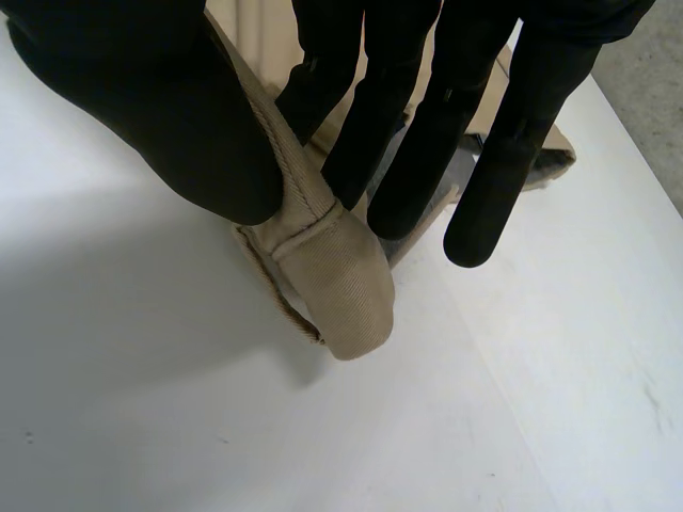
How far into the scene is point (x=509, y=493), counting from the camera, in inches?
Maybe 7.9 in.
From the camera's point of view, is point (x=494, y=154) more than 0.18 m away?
no
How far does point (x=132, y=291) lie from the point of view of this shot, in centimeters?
Maybe 14.0 cm.
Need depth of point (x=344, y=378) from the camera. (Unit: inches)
The depth is 6.8 in.
